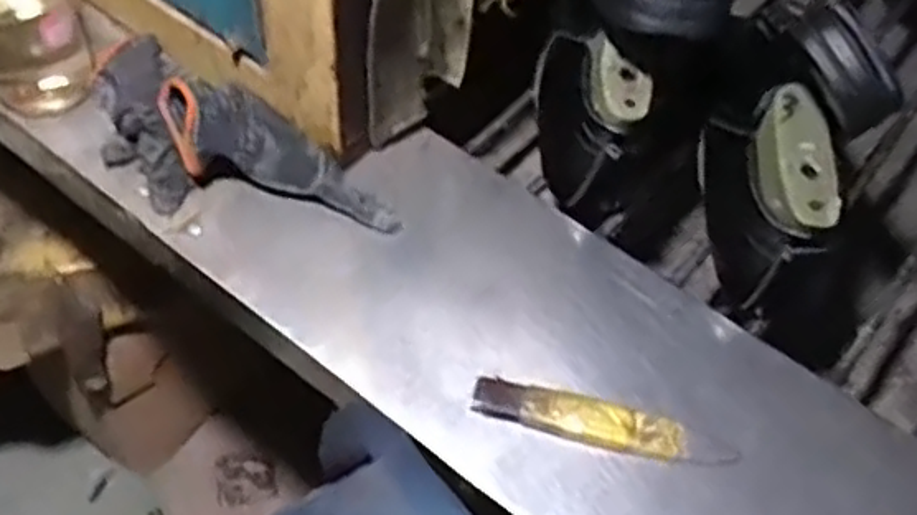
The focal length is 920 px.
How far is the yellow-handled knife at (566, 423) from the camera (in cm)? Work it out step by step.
Edges: (473, 390), (687, 447)
Actual span across the line of sight ≈ 13.9 cm
Span in the image = √((687 - 473)² + (447 - 390)²) = 221 px
Distance = focal length × actual span / span in the image = 920 × 13.9 / 221 = 57.9 cm
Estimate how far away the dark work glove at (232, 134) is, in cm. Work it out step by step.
Edges: (101, 64), (397, 230)
Actual span across the line of sight ≈ 24.6 cm
Span in the image = √((397 - 101)² + (230 - 64)²) = 339 px
Distance = focal length × actual span / span in the image = 920 × 24.6 / 339 = 66.8 cm
